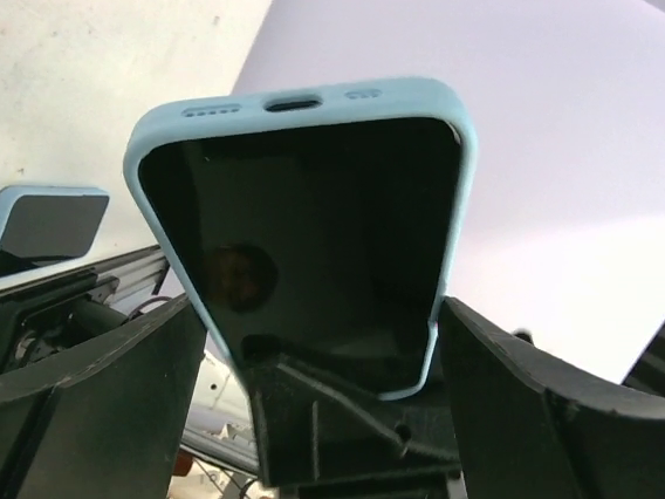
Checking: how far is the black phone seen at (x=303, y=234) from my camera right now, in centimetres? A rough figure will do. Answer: roughly 11 centimetres
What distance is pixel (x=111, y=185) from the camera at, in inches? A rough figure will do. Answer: roughly 19 inches
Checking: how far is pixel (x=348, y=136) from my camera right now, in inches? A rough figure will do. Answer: roughly 4 inches
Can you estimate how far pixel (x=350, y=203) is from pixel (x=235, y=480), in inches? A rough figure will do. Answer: roughly 34 inches
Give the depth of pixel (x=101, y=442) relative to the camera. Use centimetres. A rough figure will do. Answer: roughly 8 centimetres
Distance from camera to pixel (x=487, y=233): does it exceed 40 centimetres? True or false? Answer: true
